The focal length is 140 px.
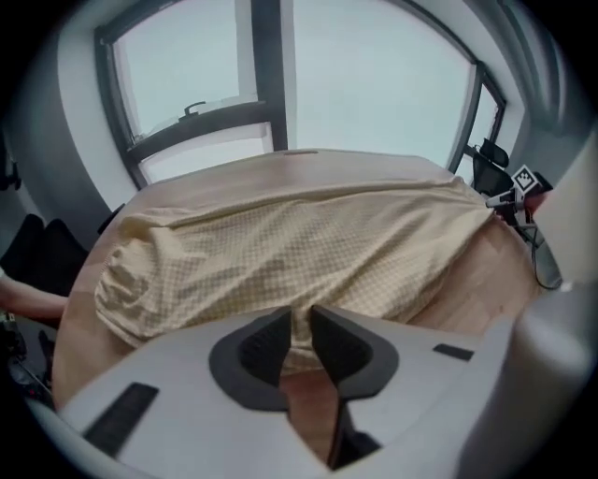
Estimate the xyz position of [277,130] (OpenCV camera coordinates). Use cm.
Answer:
(-10.7, -52.6, 58.3)

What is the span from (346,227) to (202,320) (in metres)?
0.18

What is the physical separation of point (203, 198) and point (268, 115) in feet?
1.87

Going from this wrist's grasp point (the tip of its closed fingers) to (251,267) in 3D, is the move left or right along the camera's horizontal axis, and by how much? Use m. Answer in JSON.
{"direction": "left", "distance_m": 0.055}

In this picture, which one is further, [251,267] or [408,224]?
[408,224]

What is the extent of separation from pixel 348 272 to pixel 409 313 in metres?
0.08

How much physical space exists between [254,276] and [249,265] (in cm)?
1.5

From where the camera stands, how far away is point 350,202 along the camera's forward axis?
0.21 meters

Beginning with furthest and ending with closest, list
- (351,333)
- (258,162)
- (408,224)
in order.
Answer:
(258,162), (408,224), (351,333)

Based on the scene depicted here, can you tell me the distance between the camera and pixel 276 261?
13.7cm

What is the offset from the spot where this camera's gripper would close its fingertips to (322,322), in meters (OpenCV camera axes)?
(0.009, 0.009, -0.016)

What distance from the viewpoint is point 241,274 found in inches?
4.99

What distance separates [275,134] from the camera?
1.949 ft

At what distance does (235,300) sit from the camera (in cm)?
11.3

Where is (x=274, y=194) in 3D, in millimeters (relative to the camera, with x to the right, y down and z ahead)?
(-40, -69, 212)

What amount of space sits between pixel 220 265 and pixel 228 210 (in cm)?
9.4

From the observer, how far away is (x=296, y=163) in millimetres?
364

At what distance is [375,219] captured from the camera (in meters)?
0.18

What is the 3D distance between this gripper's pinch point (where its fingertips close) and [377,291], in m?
0.06

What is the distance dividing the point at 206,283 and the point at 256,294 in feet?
0.17

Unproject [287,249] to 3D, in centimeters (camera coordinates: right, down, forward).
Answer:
(-1.3, 1.2, 14.7)

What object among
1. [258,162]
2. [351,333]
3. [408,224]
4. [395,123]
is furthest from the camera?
[395,123]

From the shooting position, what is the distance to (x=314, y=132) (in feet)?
2.30

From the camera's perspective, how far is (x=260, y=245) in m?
0.15

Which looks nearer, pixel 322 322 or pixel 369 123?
pixel 322 322

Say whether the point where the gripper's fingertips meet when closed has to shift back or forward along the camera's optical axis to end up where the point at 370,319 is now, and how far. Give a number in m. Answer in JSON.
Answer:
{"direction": "back", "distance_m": 0.030}

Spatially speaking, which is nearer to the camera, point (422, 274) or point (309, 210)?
point (422, 274)
